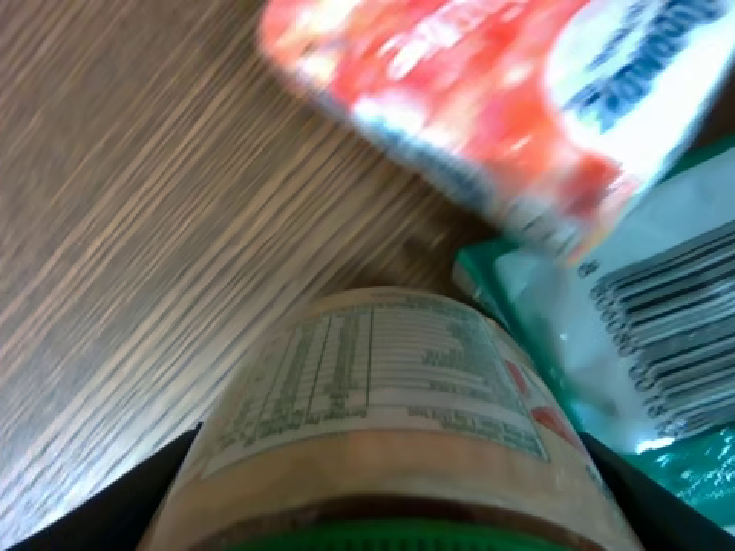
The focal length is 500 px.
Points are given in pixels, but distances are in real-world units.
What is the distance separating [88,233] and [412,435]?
0.352 ft

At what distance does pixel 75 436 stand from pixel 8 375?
0.079ft

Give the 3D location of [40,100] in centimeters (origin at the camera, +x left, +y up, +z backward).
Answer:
(8.3, 4.5, -12.9)

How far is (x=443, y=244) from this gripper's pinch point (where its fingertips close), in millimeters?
50

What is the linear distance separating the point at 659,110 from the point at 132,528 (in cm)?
10.0

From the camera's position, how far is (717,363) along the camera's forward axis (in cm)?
9.5

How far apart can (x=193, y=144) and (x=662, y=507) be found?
0.120 m

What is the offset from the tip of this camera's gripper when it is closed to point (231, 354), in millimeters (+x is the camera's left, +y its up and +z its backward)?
(38, 15, -30)

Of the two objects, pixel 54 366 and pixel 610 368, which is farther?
pixel 54 366

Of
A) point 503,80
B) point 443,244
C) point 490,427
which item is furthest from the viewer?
point 443,244

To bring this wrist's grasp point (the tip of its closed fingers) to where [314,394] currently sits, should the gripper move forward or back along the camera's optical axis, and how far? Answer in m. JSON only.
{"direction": "back", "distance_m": 0.028}

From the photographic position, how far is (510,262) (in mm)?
104

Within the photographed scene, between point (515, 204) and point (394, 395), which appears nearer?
point (394, 395)

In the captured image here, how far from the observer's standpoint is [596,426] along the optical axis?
101 millimetres

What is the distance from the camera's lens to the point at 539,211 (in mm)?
90

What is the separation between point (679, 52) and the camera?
0.248 ft

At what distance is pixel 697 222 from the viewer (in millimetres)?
95

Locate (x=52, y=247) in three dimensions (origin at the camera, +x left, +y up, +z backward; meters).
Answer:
(0.081, 0.007, -0.130)

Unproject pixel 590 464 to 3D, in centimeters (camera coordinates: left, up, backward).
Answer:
(-3.4, -2.8, -7.3)

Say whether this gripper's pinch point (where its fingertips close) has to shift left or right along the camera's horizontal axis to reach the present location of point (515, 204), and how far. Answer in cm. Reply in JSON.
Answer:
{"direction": "right", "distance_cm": 2.3}

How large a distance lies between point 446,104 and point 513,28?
1.6 centimetres

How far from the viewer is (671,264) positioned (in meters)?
0.096

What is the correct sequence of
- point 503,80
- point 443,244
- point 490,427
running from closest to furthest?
point 490,427 → point 503,80 → point 443,244

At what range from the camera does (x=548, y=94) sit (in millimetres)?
82

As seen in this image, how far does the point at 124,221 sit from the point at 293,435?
0.297 ft

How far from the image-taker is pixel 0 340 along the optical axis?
0.435 ft

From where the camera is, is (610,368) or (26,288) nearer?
(610,368)
